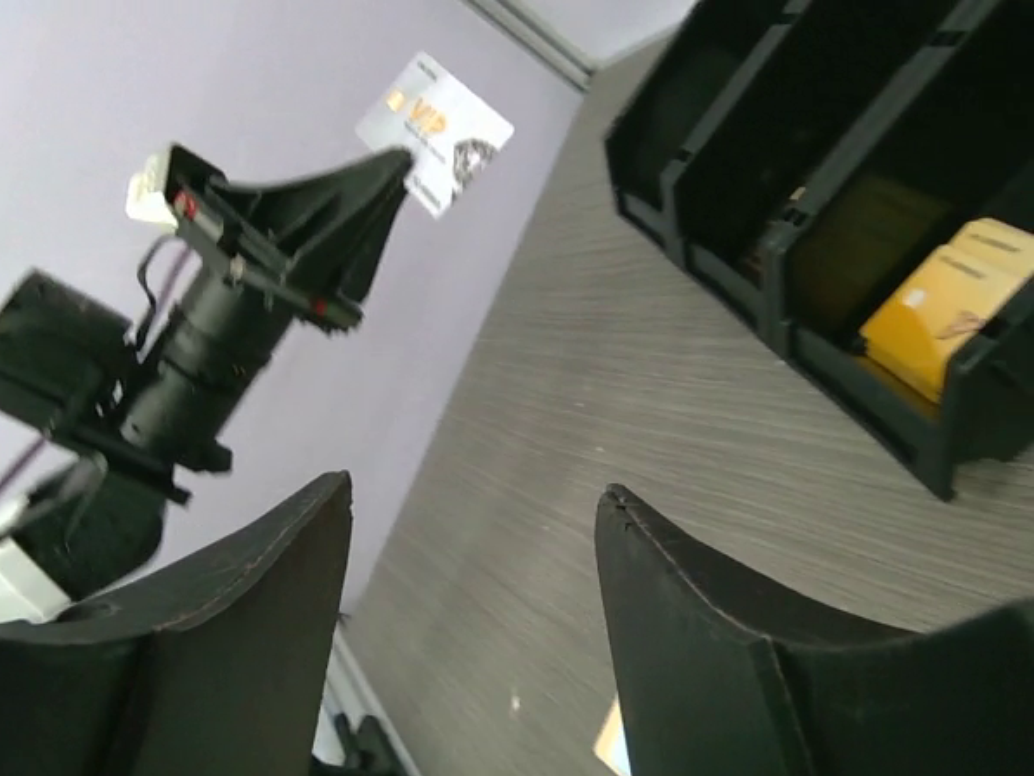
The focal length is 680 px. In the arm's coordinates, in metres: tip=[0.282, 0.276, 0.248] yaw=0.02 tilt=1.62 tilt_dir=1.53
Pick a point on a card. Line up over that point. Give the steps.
Card: pixel (428, 113)
Where the gripper would land: (973, 725)
Offset right in the image ≈ -0.025 m
Offset up in the image ≈ 0.244 m
Image right, in the arm's axes = (cos(yaw), sin(yaw)) = (cos(0.02), sin(0.02)) = (1.000, 0.020)
Image up, in the arm's axes = (-sin(yaw), cos(yaw)) = (-0.020, 1.000)
Move = offset right × image right + offset up × image up = -0.025 × (1.000, 0.020) + 0.244 × (-0.020, 1.000) = (-0.030, 0.243) m
Target = tip + move = (0.282, 0.276) + (-0.030, 0.243) = (0.252, 0.519) m
Length of the move = √((-0.030)² + 0.243²) = 0.245 m
Lined up before moving (within 0.02 m)? 0.245 ≥ 0.02, so no
